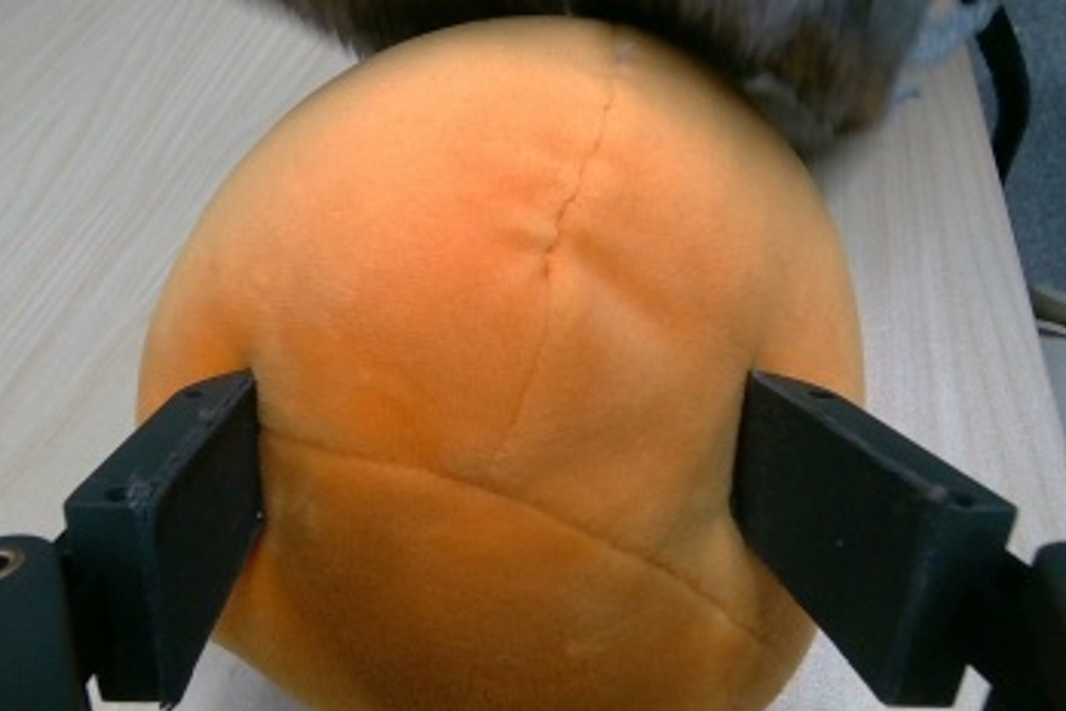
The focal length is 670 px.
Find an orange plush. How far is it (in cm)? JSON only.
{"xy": [513, 249], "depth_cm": 7.7}
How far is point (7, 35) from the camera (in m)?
0.391
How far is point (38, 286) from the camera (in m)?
0.247
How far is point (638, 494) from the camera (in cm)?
7.9
